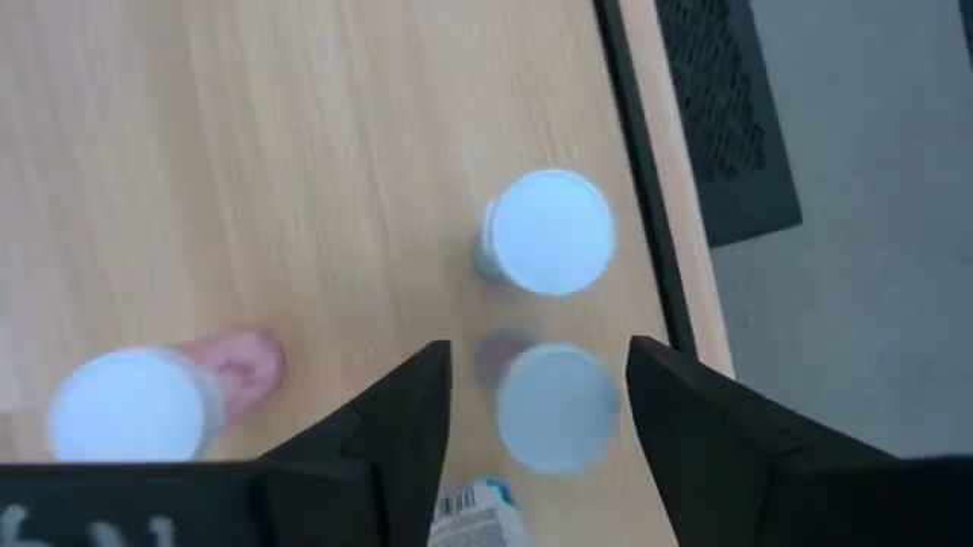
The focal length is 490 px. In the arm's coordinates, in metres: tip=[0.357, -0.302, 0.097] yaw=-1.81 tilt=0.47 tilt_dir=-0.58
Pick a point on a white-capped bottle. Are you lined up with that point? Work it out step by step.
White-capped bottle: at (558, 409)
Spot straight below the gripper: (540, 359)
Error right in the picture ≈ 0.001 m
Error up in the picture ≈ -0.010 m
Picture right, in the arm's axes = (cos(yaw), sin(yaw)) = (cos(-1.81), sin(-1.81)) = (-0.237, -0.972)
Picture up, in the arm's axes = (-sin(yaw), cos(yaw)) = (0.972, -0.237)
Move = error right × picture right + error up × picture up = 0.001 × (-0.237, -0.972) + (-0.010) × (0.972, -0.237) = (-0.010, 0.001) m
Target = tip + move = (0.357, -0.302) + (-0.010, 0.001) = (0.347, -0.301) m
Distance to move = √((-0.010)² + 0.001²) = 0.010 m
Lined up (within 0.02 m)? 0.010 < 0.02, so yes
